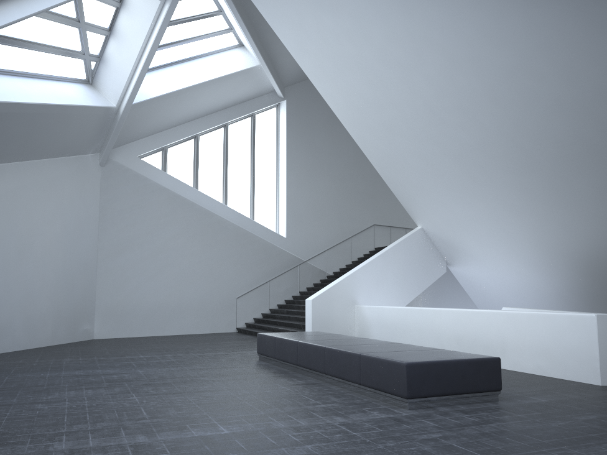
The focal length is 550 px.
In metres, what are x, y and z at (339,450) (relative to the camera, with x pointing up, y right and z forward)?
(-2.01, 0.32, 4.97)

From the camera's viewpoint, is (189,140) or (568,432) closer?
(568,432)

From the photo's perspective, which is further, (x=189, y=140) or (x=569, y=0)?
(x=189, y=140)

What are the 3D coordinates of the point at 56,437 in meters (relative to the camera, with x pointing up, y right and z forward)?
(-2.07, -2.44, 5.44)

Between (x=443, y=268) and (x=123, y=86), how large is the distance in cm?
1228

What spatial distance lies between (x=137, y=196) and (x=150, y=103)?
3197 millimetres

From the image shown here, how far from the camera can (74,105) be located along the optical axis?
570 inches

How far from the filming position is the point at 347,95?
14673mm

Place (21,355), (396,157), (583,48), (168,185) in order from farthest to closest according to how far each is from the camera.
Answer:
(168,185) → (396,157) → (21,355) → (583,48)

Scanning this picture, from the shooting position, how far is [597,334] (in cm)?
853

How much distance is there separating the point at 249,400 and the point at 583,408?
4.19m

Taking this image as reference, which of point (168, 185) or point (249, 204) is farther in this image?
point (249, 204)

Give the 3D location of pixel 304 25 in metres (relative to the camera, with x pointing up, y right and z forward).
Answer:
(4.83, 0.02, 13.23)

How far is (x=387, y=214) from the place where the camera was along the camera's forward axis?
26.6m

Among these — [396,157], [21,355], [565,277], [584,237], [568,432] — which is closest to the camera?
[568,432]

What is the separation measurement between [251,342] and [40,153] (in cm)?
785

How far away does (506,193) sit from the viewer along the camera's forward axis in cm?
1279

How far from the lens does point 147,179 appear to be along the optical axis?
19058 mm

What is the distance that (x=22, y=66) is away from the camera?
1341 centimetres

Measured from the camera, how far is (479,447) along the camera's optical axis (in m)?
5.04

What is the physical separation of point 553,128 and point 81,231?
13413 mm

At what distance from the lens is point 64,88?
48.6ft

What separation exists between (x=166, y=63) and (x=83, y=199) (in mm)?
5280
